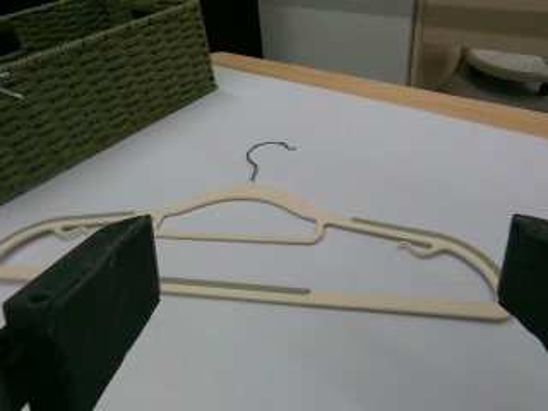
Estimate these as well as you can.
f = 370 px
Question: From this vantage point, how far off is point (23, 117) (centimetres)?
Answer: approx. 38.7 centimetres

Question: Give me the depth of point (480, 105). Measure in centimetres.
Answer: approx. 46.1 centimetres

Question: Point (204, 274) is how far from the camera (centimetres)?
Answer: approx. 29.0 centimetres

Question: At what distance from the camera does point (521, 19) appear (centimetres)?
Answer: approx. 115.9 centimetres

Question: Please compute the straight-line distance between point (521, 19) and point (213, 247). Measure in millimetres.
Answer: approx. 1365 millimetres

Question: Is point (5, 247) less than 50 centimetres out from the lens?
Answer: yes

